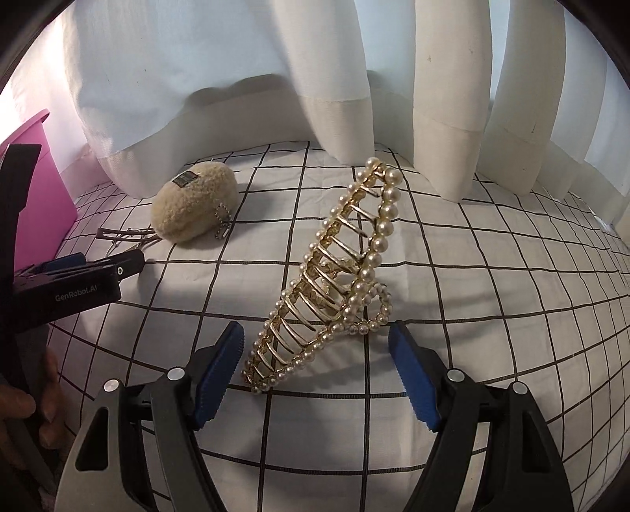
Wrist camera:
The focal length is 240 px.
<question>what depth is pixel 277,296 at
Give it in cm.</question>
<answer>12.8 centimeters</answer>
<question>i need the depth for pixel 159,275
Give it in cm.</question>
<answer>14.2 centimeters</answer>
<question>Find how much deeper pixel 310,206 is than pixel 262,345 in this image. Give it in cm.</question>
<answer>7.4 centimeters</answer>
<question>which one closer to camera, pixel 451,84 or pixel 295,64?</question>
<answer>pixel 451,84</answer>
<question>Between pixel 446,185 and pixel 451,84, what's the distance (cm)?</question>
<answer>8.8 centimeters</answer>
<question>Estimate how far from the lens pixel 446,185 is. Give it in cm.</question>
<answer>17.6 centimeters</answer>
